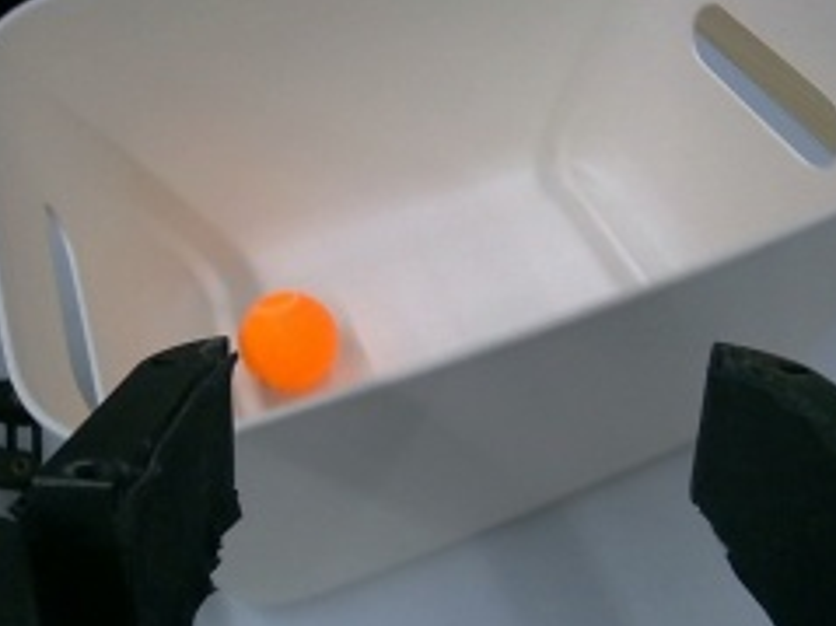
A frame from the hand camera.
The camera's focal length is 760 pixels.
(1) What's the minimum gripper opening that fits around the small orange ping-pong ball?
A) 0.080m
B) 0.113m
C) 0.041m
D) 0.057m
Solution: C
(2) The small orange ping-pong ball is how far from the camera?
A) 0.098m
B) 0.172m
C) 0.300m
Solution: C
